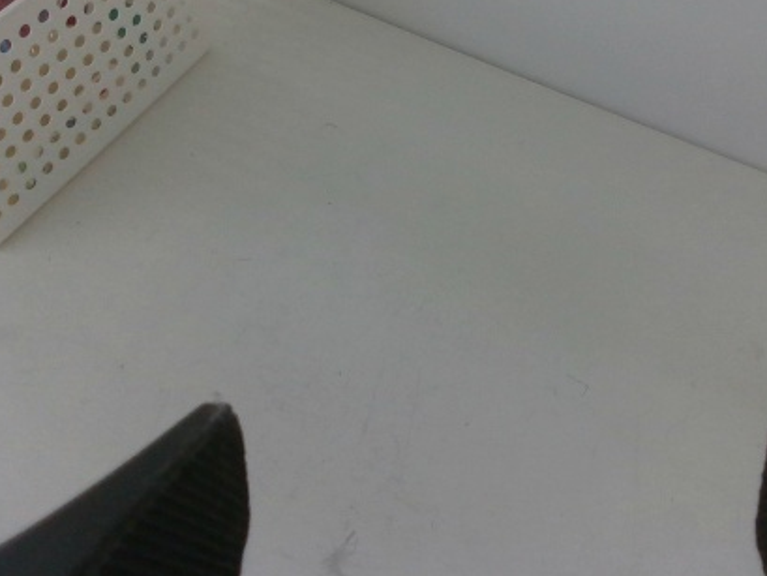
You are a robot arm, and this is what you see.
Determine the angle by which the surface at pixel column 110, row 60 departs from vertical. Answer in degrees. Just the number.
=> 6
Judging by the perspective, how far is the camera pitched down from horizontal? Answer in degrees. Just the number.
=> 57
